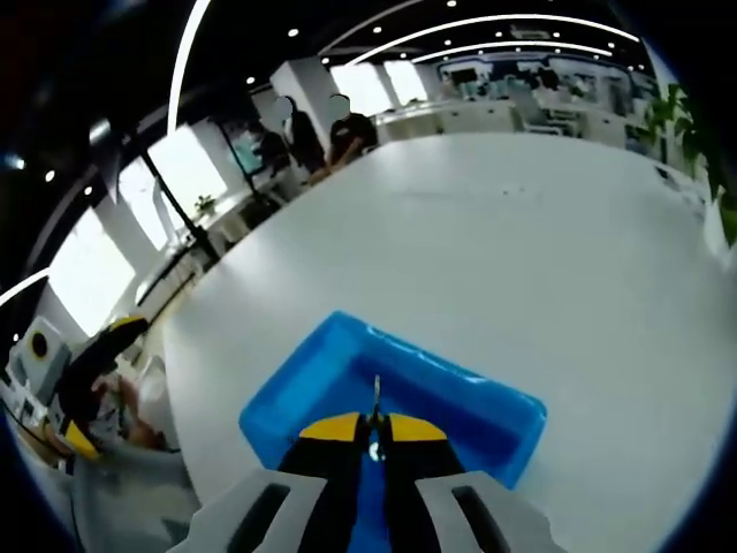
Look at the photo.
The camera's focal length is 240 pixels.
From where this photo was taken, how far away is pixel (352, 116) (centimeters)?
approx. 182.0 cm

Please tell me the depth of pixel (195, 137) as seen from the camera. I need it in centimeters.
approx. 257.6 cm

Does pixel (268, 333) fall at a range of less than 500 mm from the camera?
yep

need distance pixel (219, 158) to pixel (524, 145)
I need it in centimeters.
approx. 436.4 cm

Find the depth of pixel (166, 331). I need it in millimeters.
approx. 488 mm

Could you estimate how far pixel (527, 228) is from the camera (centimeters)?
approx. 25.7 cm

